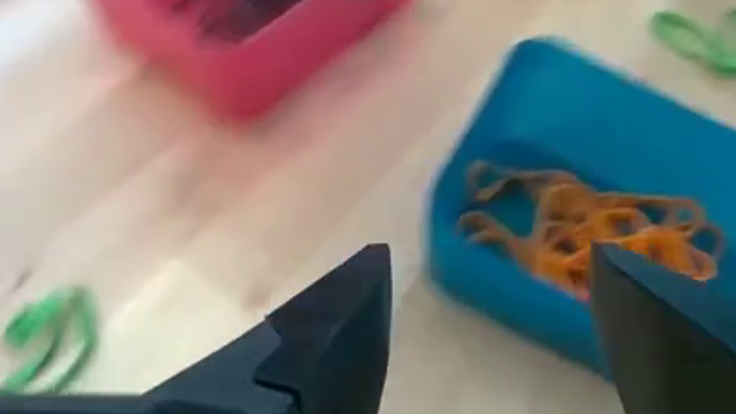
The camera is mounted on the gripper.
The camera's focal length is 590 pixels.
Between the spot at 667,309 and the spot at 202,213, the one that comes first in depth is the spot at 667,309.
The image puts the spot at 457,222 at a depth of 29.6 centimeters.
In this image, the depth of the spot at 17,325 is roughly 26.1 centimeters.
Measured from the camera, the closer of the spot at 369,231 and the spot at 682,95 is the spot at 369,231.
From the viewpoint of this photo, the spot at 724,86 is 37.0 centimeters away.
